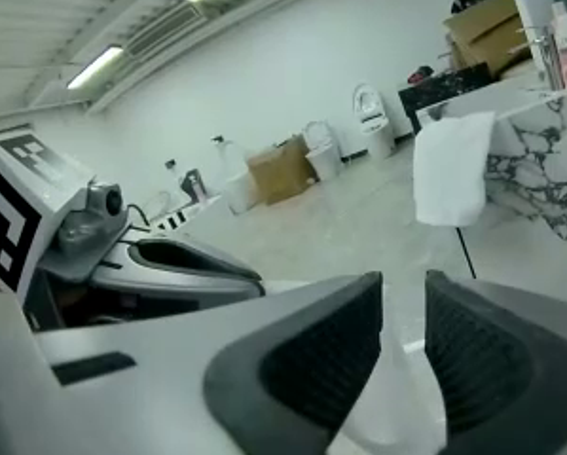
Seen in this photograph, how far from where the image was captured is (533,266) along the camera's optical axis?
18.47 inches

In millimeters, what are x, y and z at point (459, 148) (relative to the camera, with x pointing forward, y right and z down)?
(389, 277, -117)

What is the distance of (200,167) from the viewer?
15.543 feet

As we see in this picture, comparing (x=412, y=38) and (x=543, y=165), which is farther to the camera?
(x=412, y=38)

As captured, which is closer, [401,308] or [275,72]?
[401,308]

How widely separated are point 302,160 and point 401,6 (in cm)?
245.0

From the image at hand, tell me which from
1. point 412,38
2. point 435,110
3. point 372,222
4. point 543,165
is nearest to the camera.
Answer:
point 543,165

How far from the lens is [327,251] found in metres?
2.116

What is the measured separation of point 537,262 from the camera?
18.17 inches

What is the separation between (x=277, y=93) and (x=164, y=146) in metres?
2.158

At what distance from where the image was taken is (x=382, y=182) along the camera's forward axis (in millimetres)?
2697

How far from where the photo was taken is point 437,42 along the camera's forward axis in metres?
2.759

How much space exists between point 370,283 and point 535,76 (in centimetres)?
92.2

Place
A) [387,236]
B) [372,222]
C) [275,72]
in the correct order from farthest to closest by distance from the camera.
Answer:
[275,72]
[372,222]
[387,236]

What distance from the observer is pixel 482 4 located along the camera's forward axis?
102.9cm

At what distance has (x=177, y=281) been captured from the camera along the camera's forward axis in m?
0.187

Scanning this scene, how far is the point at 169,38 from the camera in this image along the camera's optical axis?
353.9cm

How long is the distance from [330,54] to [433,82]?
2686 mm

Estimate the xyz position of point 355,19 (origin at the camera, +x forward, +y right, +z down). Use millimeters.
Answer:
(3002, 743, -2634)

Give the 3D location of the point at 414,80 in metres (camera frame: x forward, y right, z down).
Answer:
(1.732, 0.895, -1.046)

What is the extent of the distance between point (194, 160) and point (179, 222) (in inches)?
108.88

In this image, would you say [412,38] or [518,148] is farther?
[412,38]

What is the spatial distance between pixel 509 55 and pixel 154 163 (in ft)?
17.102
